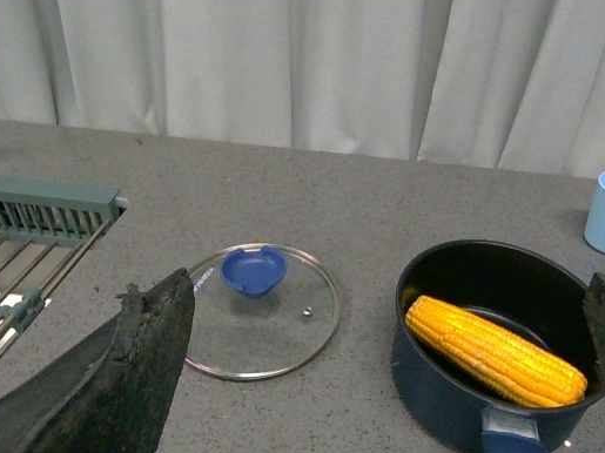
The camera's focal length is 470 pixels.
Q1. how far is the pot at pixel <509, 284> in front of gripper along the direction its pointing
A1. 263 mm

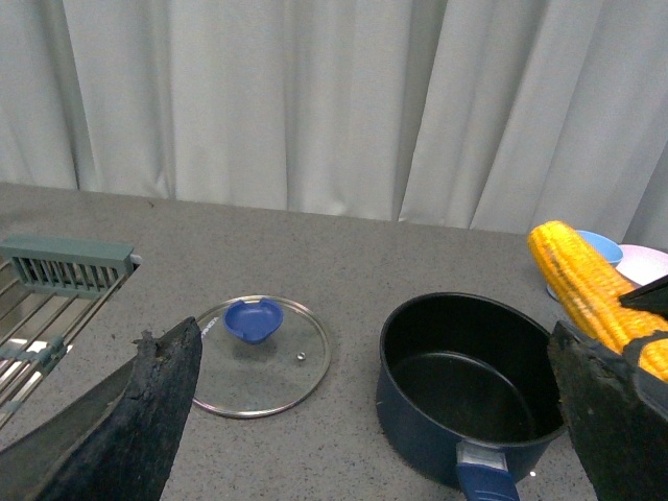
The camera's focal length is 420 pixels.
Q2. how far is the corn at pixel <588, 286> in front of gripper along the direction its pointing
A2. 134 mm

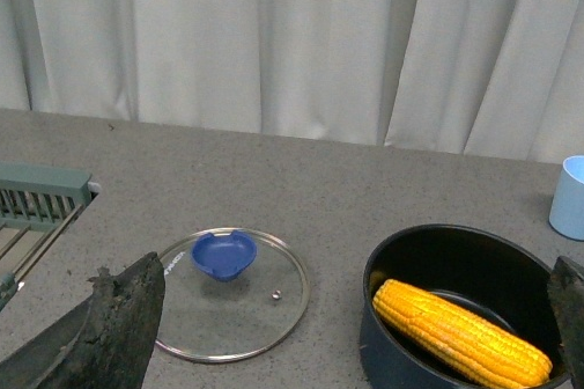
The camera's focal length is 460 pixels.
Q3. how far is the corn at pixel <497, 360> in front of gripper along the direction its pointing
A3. 146 mm

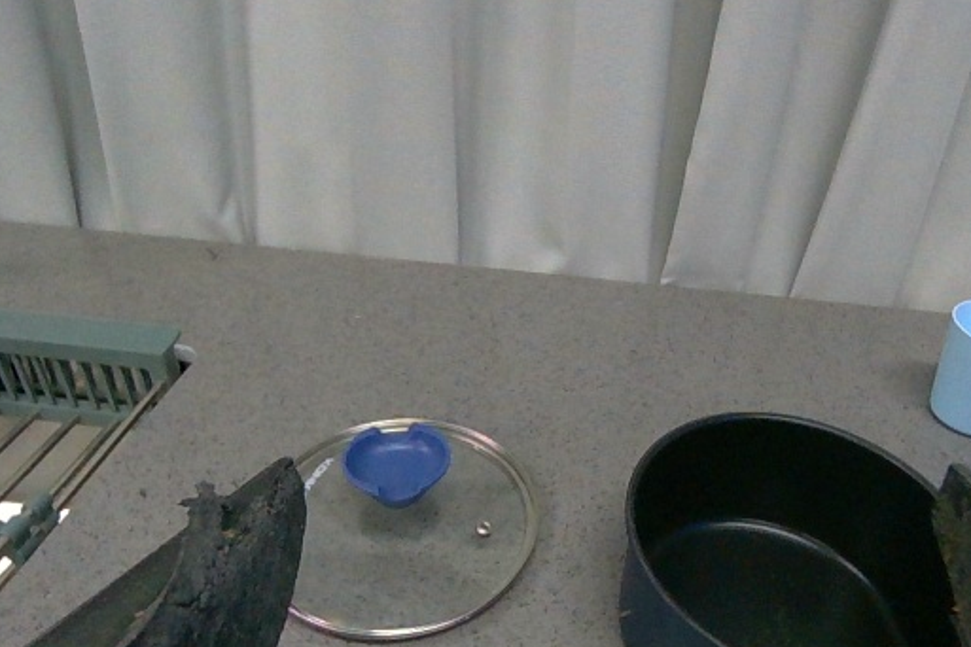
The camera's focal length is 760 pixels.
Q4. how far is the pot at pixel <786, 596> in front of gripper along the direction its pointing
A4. 217 mm

